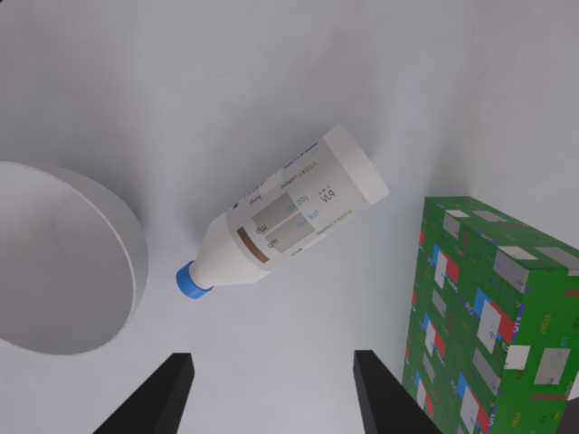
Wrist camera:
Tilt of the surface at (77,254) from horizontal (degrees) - 1°
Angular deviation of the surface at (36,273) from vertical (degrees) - 33°
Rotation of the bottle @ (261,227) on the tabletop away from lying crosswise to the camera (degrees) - 38°
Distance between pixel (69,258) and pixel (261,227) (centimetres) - 21.6 cm
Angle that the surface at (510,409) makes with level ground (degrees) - 0°
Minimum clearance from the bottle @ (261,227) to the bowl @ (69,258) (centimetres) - 2.1 cm
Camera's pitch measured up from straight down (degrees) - 19°
